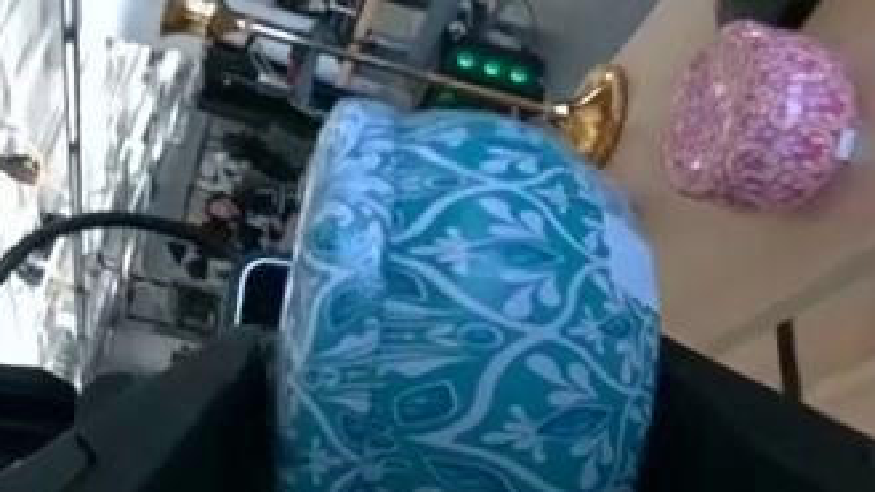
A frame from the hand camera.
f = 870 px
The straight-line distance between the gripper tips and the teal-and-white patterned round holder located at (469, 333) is 2.5 cm.
